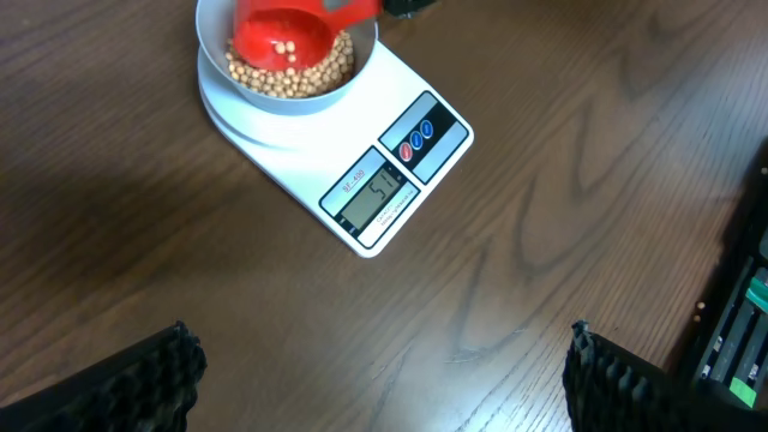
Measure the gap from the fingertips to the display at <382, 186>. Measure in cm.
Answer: 22.9 cm.
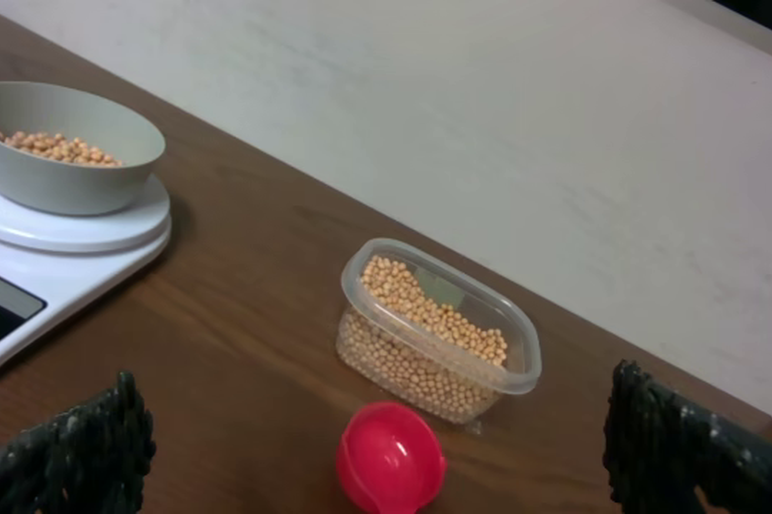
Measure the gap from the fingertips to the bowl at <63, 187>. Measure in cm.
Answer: 27.6 cm.
